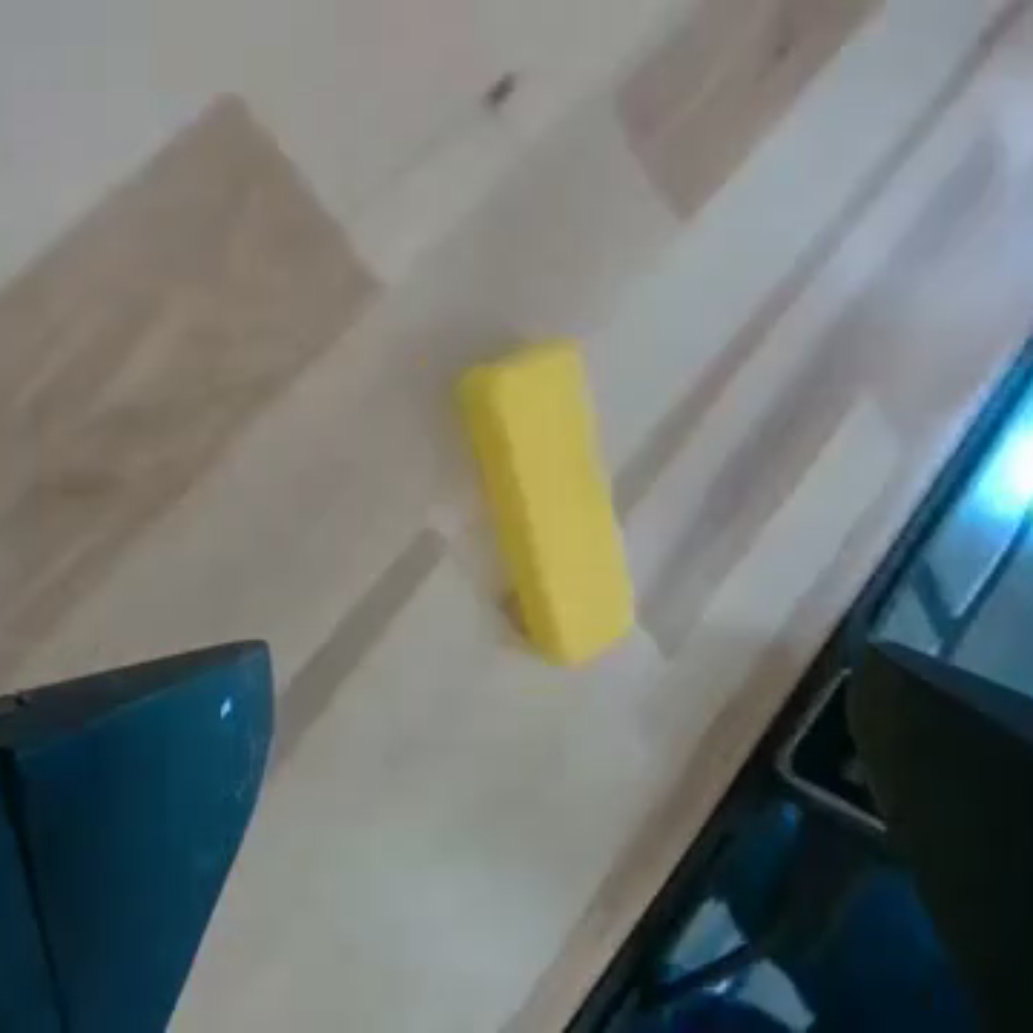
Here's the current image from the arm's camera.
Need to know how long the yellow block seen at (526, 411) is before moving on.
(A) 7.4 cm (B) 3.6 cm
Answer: (A) 7.4 cm
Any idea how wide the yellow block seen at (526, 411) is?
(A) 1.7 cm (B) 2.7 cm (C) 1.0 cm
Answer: (B) 2.7 cm
